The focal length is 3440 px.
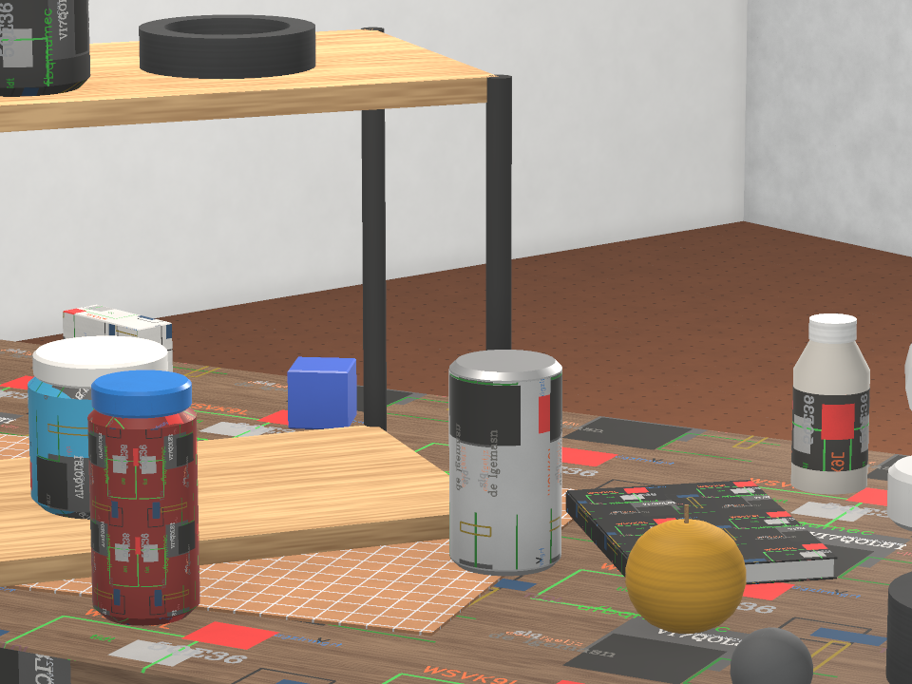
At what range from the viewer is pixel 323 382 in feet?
7.66

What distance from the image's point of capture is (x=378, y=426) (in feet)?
7.49

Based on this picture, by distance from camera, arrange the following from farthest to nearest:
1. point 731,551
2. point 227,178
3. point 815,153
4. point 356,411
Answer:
point 815,153 → point 227,178 → point 356,411 → point 731,551

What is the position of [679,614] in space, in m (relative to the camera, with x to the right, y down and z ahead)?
(0.122, 0.148, 1.875)

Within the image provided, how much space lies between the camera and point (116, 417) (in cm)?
188.5

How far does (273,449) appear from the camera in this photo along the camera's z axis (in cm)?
222.4

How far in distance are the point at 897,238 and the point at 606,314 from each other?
71.7cm

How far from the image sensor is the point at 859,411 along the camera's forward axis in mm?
2175

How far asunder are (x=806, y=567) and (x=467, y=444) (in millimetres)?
209

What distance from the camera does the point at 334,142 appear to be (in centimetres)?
564.4

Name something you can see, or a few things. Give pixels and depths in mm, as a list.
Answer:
- jar (143, 498): 1887 mm
- can (505, 462): 1982 mm

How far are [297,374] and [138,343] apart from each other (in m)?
0.25

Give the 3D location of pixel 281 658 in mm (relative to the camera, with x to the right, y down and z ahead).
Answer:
(-94, 171, 1859)

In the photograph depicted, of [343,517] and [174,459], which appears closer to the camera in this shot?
[174,459]

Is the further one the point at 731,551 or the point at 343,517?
the point at 343,517

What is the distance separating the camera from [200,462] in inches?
86.39

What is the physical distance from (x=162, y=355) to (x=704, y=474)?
38.1 centimetres

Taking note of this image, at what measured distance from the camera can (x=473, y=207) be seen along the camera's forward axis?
19.211 ft
